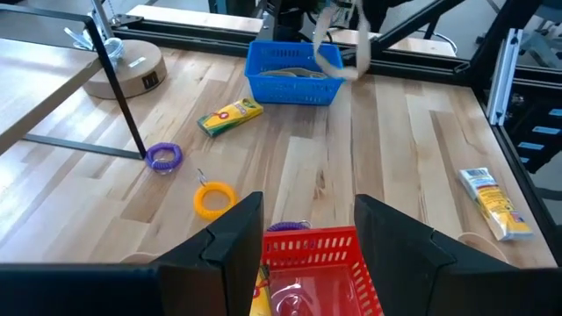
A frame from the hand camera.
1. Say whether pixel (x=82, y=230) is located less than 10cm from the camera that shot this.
no
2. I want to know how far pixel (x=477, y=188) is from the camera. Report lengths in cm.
34.9cm
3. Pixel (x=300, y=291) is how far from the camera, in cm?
27.3cm
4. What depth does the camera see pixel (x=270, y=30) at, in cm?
59.3cm
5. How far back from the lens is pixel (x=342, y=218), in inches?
13.1in
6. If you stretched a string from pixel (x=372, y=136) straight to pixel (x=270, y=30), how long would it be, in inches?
12.9in
